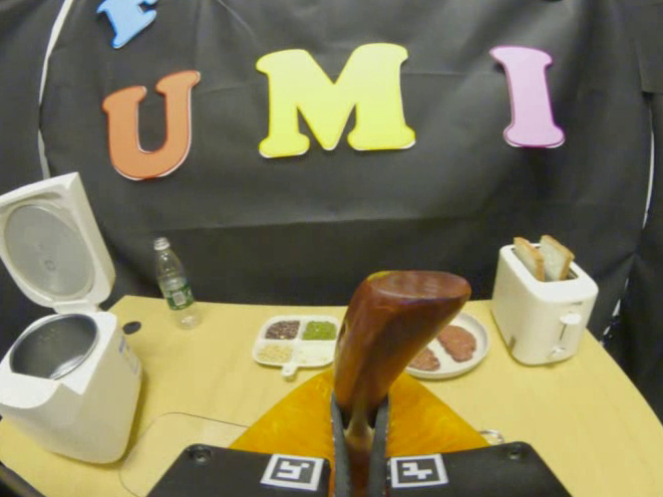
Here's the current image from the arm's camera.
> Estimate depth: the spot at <151, 121>. Answer in a sentence.
Relative to the camera, the spot at <151, 121> sits at a depth of 26.4 inches.
> Measure the spot at <579, 360> to the spot at <151, 121>, straight line. Answer in a sentence.
The direct distance between the spot at <579, 360> and the spot at <151, 121> works out to 44.0 inches.
> From the camera's point of view, is the spot at <402, 157> more than 20 inches away? Answer yes or no.
yes
